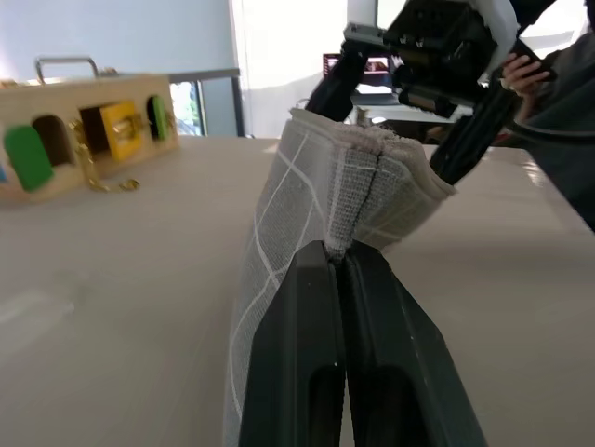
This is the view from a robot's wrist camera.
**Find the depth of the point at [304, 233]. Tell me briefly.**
About 12.7 cm from the camera.

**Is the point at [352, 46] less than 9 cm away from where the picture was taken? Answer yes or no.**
no

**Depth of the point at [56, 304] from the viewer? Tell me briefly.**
Depth: 24.3 cm.

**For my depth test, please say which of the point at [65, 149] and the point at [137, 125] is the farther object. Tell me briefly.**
The point at [137, 125] is further away.

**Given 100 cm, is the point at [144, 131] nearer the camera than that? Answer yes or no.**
yes

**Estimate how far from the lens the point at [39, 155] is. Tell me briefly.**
About 41.7 cm.

